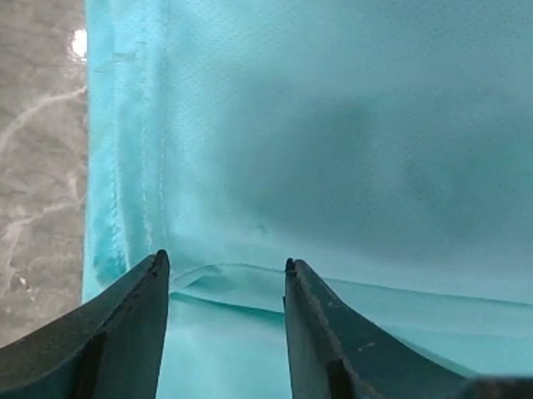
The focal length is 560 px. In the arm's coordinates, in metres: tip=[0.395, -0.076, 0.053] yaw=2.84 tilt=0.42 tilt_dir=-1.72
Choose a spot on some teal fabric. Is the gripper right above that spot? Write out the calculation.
Teal fabric: pixel (441, 110)
Spot straight below the gripper: (237, 211)
Gap right in the picture ≈ 0.059 m
Gap up in the picture ≈ 0.036 m
Picture right, in the arm's axes = (cos(yaw), sin(yaw)) = (cos(2.84), sin(2.84)) = (-0.955, 0.297)
Picture up, in the arm's axes = (-sin(yaw), cos(yaw)) = (-0.297, -0.955)
Move = gap right · picture right + gap up · picture up = 0.059 · (-0.955, 0.297) + 0.036 · (-0.297, -0.955) = (-0.067, -0.017) m
Goal = tip + move = (0.395, -0.076) + (-0.067, -0.017) = (0.328, -0.093) m
Length of the move = √((-0.067)² + (-0.017)²) = 0.069 m
Lined up (within 0.02 m)? 0.069 ≥ 0.02, so no
